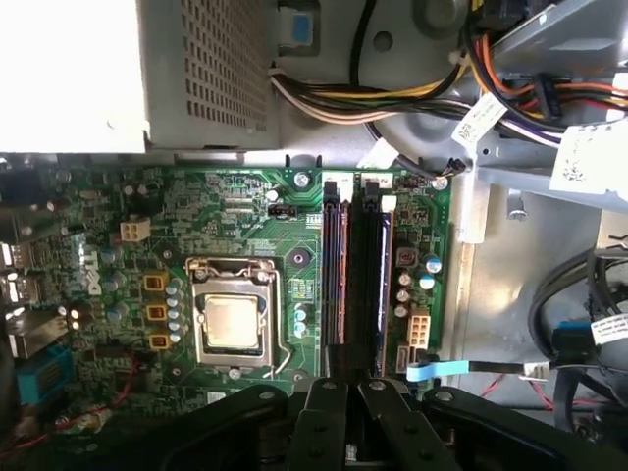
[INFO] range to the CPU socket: 22 cm.
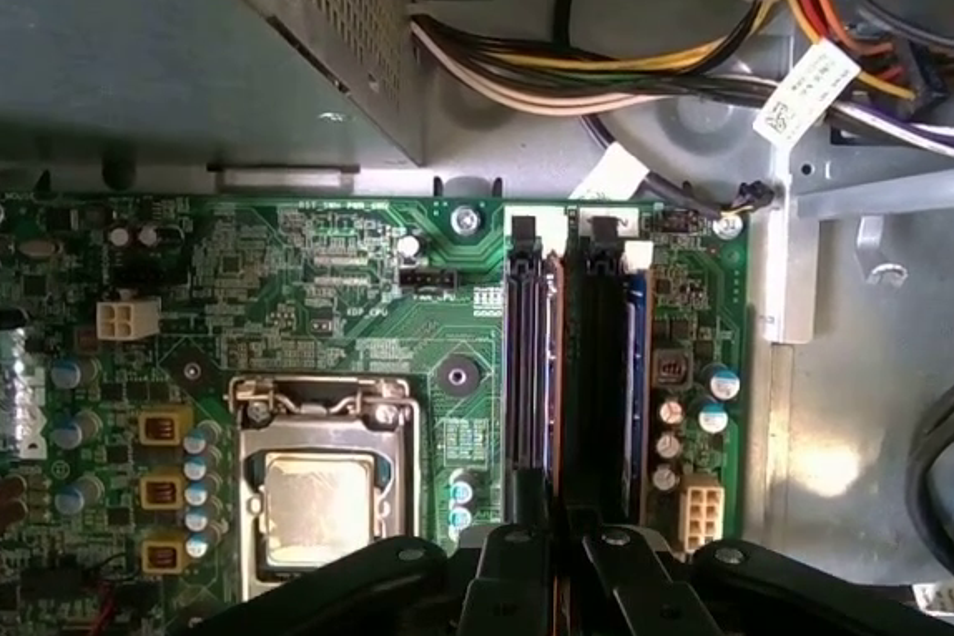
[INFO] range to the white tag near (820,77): 15 cm.
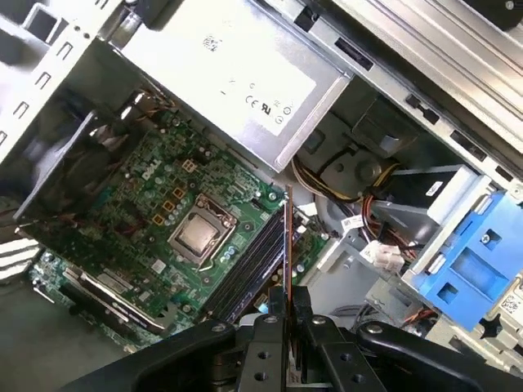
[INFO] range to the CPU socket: 35 cm.
